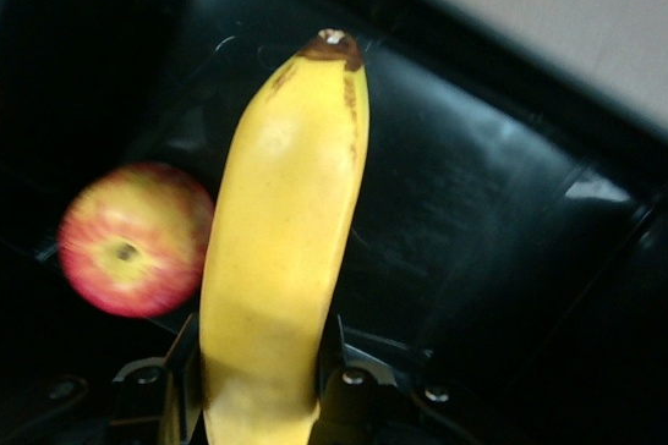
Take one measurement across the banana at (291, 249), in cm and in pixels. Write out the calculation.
Actual size ≈ 3.4 cm
Edges: (210, 235), (340, 259)
Apparent size = √((340 − 210)² + (259 − 235)²) = 132 px
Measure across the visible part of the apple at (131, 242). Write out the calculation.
Actual size ≈ 7.4 cm
Edges: (118, 314), (146, 162)
Apparent size = √((146 − 118)² + (314 − 162)²) = 155 px
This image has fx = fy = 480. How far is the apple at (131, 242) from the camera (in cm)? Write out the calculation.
Distance = focal length × actual size / apparent size = 480 × 7.4 / 155 = 22.9 cm
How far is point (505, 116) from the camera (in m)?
0.250
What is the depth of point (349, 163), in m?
0.109
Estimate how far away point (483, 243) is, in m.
0.269
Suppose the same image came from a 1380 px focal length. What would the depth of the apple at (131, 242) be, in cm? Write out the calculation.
Distance = focal length × actual size / apparent size = 1380 × 7.4 / 155 = 65.9 cm
